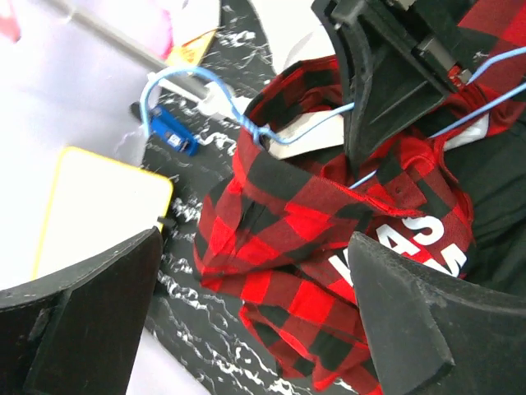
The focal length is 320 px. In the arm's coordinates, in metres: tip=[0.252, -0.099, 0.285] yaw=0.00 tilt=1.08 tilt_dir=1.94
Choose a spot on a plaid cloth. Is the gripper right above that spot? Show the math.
Plaid cloth: pixel (274, 222)
Spot straight below the gripper: (387, 234)
Error right in the image ~ -0.060 m
Error up in the image ~ 0.012 m
Image right, in the arm's axes = (cos(yaw), sin(yaw)) = (cos(0.00), sin(0.00)) = (1.000, 0.000)
Image up, in the arm's axes = (-sin(yaw), cos(yaw)) = (0.000, 1.000)
Move = error right * image right + error up * image up = -0.060 * (1.000, 0.000) + 0.012 * (0.000, 1.000) = (-0.060, 0.012) m
Target = tip + move = (0.252, -0.099) + (-0.060, 0.012) = (0.192, -0.087) m
Distance to move = sqrt((-0.060)**2 + 0.012**2) = 0.061 m
Lined up (within 0.02 m)? 0.061 >= 0.02, so no
